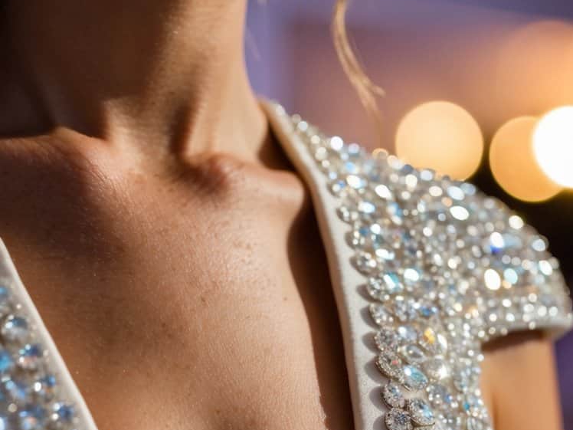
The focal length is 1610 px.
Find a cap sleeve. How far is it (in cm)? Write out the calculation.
Pixel: (515, 274)
Edges: (472, 185), (554, 340)
Span in pixels = √((554 - 472)² + (340 - 185)²) = 175 px
True span ≈ 8.5 cm
Depth = focal length × true span / span in pixels = 1610 × 8.5 / 175 = 78.2 cm
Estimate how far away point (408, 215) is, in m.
0.768
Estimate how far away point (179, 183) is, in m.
0.712
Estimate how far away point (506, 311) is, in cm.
75.7
